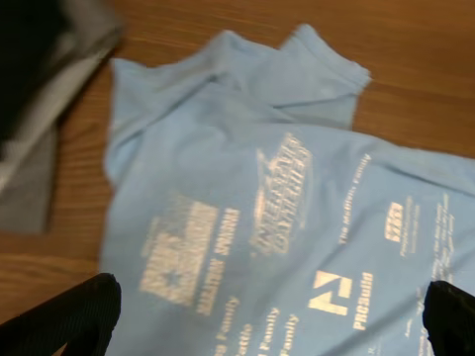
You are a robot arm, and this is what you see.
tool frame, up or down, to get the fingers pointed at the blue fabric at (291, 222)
down
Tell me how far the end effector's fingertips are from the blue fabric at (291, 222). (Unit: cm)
22.9
